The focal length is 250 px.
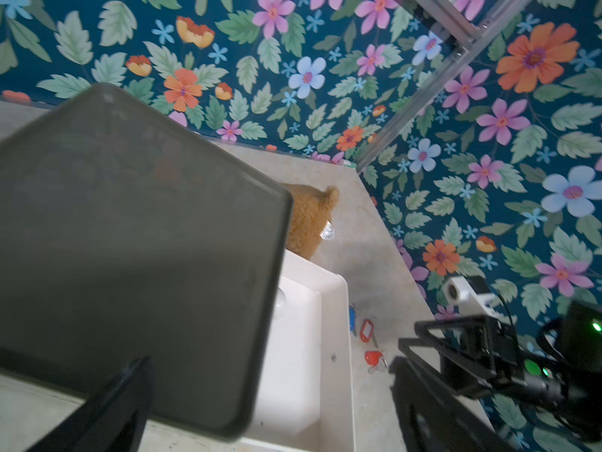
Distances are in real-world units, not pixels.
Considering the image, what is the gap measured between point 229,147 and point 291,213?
0.41 meters

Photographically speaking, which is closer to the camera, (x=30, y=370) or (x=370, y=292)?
(x=30, y=370)

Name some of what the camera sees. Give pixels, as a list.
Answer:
- blue key [351, 319]

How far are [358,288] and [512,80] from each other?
21.80 inches

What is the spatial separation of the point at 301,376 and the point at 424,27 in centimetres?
71.3

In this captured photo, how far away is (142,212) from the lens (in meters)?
0.17

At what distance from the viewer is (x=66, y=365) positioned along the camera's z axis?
11.1cm

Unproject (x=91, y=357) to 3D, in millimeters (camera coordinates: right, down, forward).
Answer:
(-106, 63, 117)

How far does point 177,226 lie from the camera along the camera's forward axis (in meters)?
0.18

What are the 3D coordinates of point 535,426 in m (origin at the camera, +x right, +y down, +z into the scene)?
(0.503, 0.404, 0.591)

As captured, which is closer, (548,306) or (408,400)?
(408,400)

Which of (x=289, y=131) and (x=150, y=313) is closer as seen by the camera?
(x=150, y=313)

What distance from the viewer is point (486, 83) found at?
0.65 metres

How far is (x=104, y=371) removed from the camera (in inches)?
4.64

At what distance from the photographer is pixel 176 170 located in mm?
203

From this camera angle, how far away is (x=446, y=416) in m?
0.07

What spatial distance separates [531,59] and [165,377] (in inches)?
32.65

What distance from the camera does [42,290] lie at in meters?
0.12
